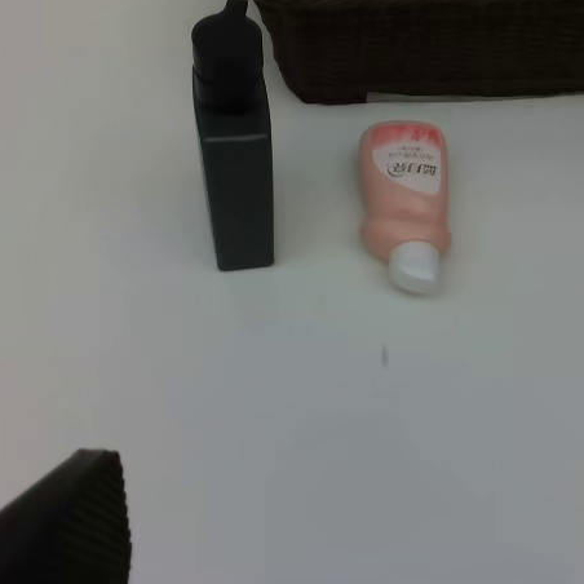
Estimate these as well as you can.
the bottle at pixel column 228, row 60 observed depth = 13.9 inches.
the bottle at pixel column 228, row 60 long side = 5.5 inches.
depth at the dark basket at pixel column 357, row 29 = 18.5 inches.
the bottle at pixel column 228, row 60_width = 1.3 inches.
